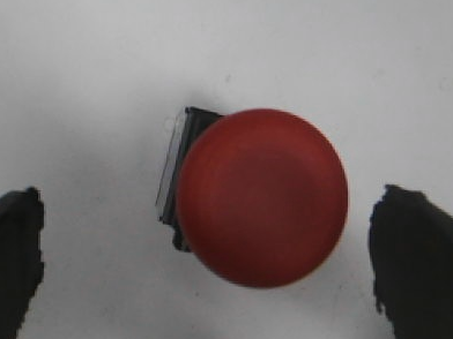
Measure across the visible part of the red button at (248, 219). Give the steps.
Actual size ≈ 3.9 cm
Opposite edges: (236, 284), (271, 110)
Size in pixels = √((271 − 236)² + (284 − 110)²) = 177 px
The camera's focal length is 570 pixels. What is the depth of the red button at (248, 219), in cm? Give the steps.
Distance = focal length × actual size ÷ size in pixels = 570 × 3.9 ÷ 177 = 12.6 cm
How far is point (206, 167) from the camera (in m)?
0.12
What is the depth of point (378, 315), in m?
0.21
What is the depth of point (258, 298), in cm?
19.9
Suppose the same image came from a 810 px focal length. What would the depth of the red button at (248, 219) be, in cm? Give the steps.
Distance = focal length × actual size ÷ size in pixels = 810 × 3.9 ÷ 177 = 17.8 cm
